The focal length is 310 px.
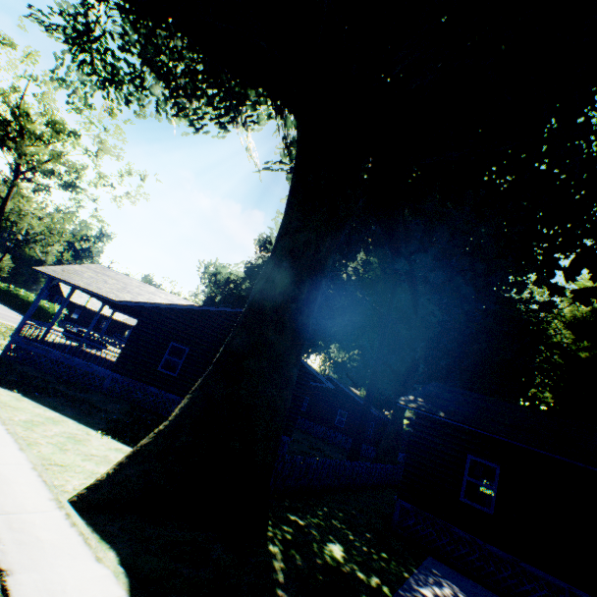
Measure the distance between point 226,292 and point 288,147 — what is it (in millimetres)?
17581

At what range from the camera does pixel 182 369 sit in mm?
17013

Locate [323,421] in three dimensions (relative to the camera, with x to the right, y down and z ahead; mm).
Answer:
(2824, 13689, 35220)

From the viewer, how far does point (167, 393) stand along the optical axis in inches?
651

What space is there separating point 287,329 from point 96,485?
5.24 metres

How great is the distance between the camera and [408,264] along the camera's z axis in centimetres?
1722

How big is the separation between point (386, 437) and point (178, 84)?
34728mm

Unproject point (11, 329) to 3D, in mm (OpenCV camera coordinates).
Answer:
(-23436, 2520, 25606)

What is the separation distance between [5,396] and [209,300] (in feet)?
97.8

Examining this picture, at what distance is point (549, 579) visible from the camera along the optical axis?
9.78 meters

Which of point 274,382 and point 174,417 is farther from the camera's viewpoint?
point 274,382

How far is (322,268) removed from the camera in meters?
9.89

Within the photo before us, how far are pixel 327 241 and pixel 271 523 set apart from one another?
8218mm

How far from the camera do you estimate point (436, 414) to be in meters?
11.9

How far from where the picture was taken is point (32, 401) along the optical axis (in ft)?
35.3

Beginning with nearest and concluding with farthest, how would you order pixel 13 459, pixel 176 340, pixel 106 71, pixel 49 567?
pixel 49 567, pixel 13 459, pixel 176 340, pixel 106 71

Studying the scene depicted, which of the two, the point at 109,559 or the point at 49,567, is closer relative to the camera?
the point at 49,567

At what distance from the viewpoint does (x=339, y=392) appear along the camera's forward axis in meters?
35.8

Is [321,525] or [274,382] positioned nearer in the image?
[274,382]

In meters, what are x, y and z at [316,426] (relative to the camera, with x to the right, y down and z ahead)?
(2.01, 13.87, 34.31)

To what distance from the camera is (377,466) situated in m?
19.3

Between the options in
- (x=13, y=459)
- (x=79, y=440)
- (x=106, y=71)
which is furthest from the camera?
(x=106, y=71)

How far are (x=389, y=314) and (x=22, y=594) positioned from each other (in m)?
18.6
